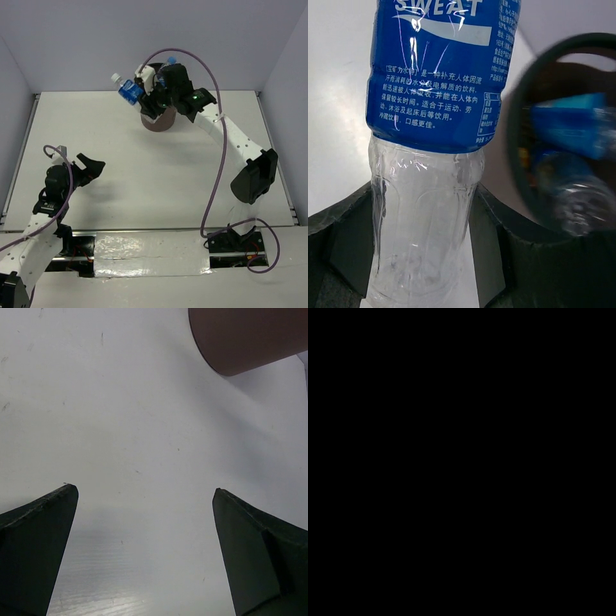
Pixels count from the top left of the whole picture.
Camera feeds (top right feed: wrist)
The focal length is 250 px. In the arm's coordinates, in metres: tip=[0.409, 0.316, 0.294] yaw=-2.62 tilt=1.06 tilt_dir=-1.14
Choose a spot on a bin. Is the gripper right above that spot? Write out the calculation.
Bin: at (582, 40)
Spot straight below the gripper: (424, 184)
Error right in the image ≈ 0.141 m
Error up in the image ≈ 0.130 m
Image right, in the arm's axes = (cos(yaw), sin(yaw)) = (cos(-2.62), sin(-2.62)) = (-0.867, -0.498)
Image up, in the arm's axes = (-sin(yaw), cos(yaw)) = (0.498, -0.867)
Move = error right * image right + error up * image up = 0.141 * (-0.867, -0.498) + 0.130 * (0.498, -0.867) = (-0.058, -0.183) m
Goal = tip + move = (0.409, 0.316) + (-0.058, -0.183) = (0.351, 0.133) m
Length of the move = sqrt((-0.058)^2 + (-0.183)^2) = 0.192 m
Lined up (within 0.02 m)? 0.192 >= 0.02, so no
